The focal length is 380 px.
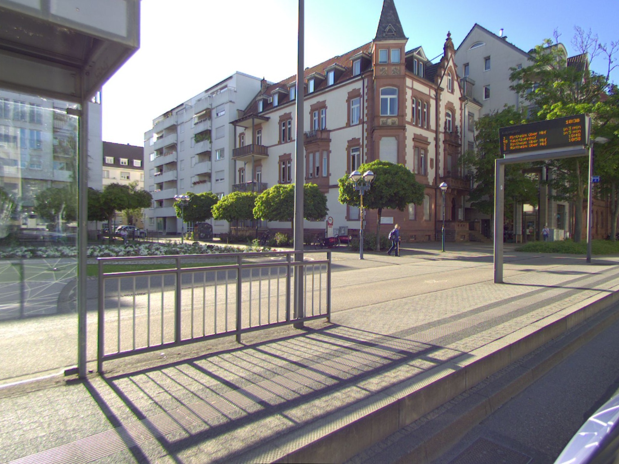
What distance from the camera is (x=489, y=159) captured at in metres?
32.9

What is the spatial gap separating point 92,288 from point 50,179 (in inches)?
1707

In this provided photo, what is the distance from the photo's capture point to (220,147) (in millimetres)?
49217

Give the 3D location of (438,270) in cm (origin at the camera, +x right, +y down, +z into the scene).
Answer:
(393, 113, 1188)

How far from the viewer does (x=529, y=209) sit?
44339mm

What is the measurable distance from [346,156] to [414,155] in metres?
5.65

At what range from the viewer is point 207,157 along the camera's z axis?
53779mm

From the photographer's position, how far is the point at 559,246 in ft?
73.0

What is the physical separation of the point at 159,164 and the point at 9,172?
26204 mm

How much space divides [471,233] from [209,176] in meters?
35.7

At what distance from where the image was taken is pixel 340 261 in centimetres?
1568

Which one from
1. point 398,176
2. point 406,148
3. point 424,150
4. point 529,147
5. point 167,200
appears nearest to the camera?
point 529,147

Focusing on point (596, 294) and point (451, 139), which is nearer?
point (596, 294)

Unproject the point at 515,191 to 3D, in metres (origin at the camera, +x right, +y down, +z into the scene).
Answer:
(17.82, -3.35, 33.99)

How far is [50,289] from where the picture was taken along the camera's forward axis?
8.57 metres

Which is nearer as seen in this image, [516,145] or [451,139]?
[516,145]

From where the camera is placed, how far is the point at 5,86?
109 inches

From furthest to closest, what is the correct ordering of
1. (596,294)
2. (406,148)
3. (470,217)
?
(470,217) > (406,148) > (596,294)

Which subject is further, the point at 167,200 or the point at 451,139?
the point at 167,200

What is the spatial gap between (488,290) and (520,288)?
70 cm

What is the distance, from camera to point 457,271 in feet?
37.7

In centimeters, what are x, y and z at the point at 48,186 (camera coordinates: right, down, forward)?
(-2733, -457, 3905)

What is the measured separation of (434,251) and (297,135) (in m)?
17.9
